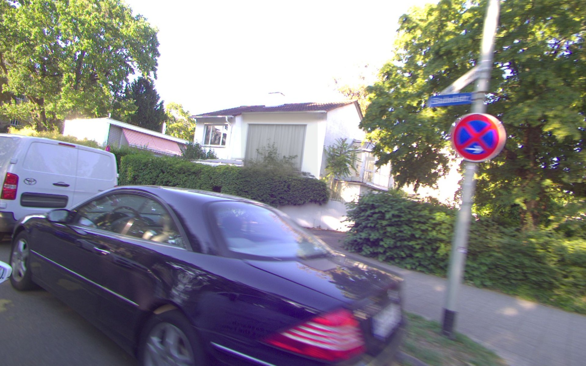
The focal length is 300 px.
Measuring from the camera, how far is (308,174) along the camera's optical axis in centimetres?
1571

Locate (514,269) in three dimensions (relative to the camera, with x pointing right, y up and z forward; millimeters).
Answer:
(5139, -1771, 7039)

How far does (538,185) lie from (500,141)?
620cm

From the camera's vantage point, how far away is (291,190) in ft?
46.8

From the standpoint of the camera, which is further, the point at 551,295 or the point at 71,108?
the point at 71,108

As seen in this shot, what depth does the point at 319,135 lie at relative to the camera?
692 inches

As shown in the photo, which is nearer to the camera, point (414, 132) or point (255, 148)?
point (414, 132)

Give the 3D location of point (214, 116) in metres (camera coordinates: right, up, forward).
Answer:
(-5.32, 4.82, 20.13)

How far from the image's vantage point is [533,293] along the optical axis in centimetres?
670

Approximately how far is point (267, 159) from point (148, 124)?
32.4 metres

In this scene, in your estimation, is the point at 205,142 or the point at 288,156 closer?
the point at 288,156

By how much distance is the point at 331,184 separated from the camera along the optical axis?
730 inches

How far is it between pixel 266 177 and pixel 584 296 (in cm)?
1072

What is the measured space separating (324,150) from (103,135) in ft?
78.4

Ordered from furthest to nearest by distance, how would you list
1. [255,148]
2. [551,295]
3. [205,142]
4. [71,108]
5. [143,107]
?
[143,107]
[71,108]
[205,142]
[255,148]
[551,295]

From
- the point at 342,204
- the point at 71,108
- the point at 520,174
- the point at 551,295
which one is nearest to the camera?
the point at 551,295

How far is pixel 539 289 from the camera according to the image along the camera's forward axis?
22.1 feet

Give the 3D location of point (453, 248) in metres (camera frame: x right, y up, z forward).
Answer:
(4.21, -1.46, 7.99)

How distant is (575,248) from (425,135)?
3927 mm

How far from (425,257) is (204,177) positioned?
10.1 metres

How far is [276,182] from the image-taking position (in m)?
13.9

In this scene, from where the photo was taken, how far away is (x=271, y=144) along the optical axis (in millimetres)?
19412

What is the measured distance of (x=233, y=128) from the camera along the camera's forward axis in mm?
20001
